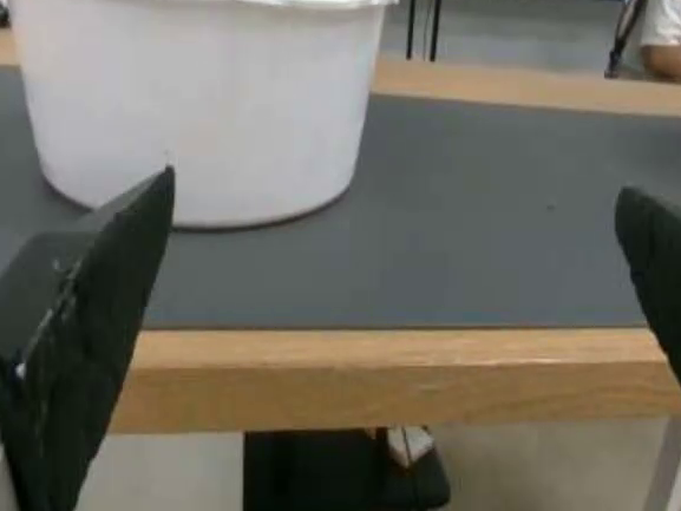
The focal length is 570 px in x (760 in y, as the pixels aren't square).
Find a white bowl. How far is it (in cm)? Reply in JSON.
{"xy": [195, 90], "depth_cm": 26.1}
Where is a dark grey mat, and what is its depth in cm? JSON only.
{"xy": [492, 203], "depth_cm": 38.1}
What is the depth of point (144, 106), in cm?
26.3
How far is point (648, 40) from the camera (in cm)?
204.4
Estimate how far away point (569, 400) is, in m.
0.254
